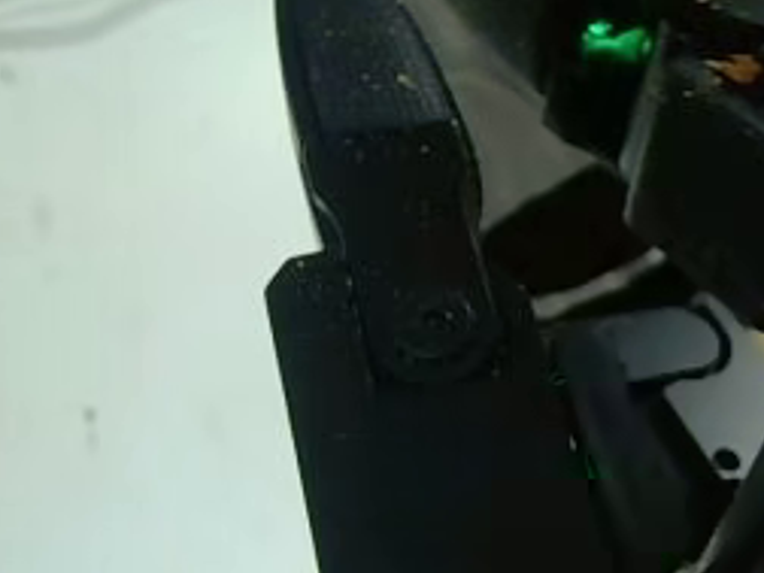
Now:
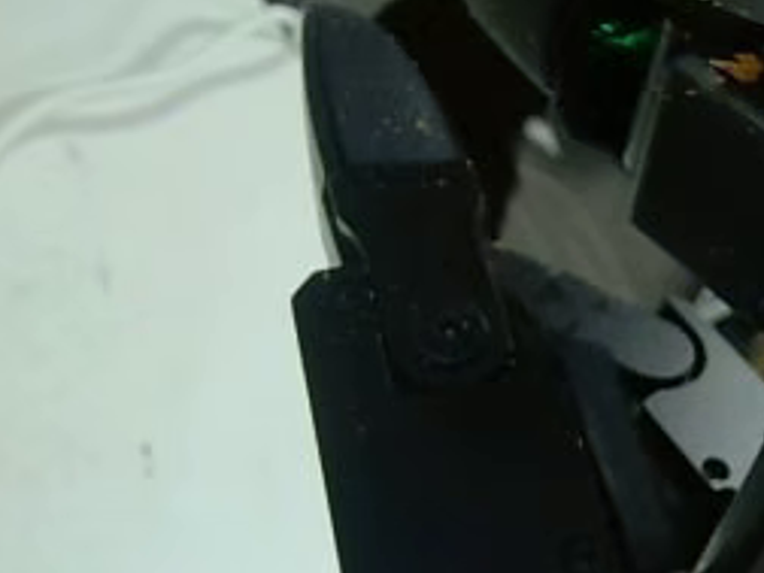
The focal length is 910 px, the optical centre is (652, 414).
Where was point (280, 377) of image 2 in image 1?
[238, 329]
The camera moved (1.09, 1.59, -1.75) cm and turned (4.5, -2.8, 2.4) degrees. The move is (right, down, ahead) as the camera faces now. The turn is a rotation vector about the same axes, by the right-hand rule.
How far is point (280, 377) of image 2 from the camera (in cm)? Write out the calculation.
In image 1: (238, 329)
Lens distortion: small
Corrected for the turn = (238, 329) rotated by (-4.5, 2.8, -2.4) degrees = (290, 418)
Disparity in y = 418 - 377 = 41 px
Pixels from centre = 418 - 414 = 4 px
Depth = (focal length * move down - pixels from centre * move ahead) / disparity = (910 * 1.59 - 4 * (-1.75)) / 41 = (1446.9 - (-7)) / 41 = 1453.9 / 41 = 35.5 cm
